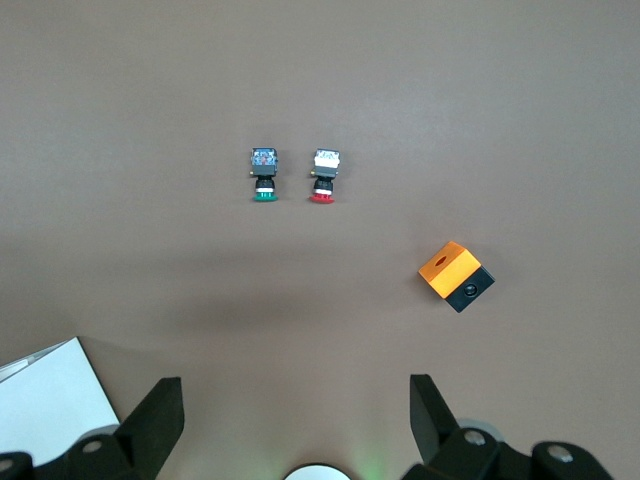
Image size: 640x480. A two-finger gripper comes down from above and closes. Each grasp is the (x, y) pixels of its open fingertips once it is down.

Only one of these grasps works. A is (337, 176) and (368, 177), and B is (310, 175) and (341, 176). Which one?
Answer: B

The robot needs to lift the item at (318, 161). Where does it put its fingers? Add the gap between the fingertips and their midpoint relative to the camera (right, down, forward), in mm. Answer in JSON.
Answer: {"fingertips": [[308, 175], [343, 177]], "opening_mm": 53, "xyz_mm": [5, -100, 592]}

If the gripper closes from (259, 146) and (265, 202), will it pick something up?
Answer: Yes

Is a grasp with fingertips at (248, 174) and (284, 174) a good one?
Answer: Yes

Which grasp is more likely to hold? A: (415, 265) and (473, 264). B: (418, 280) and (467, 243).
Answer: B

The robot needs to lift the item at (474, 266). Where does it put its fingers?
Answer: [[433, 295], [478, 257]]

